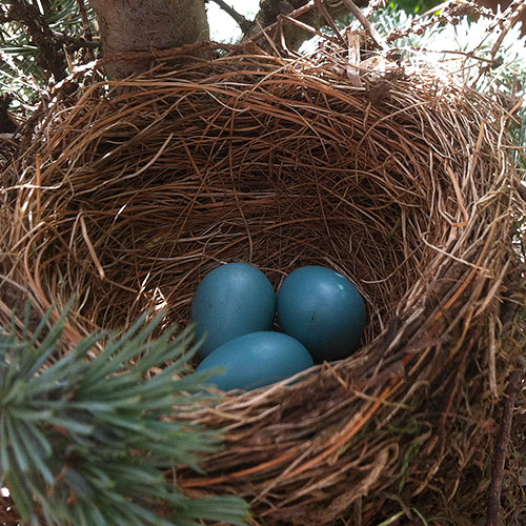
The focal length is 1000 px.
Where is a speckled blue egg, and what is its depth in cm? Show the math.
Pixel: (257, 361)
Endpoints: (196, 370), (308, 352)
Size in pixels = √((308 - 196)² + (370 - 352)²) = 113 px
True size ≈ 2.7 cm
Depth = focal length · true size / size in pixels = 1000 · 2.7 / 113 = 23.9 cm
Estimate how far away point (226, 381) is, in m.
0.23
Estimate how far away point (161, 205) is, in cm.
28.7
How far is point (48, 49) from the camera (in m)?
0.27
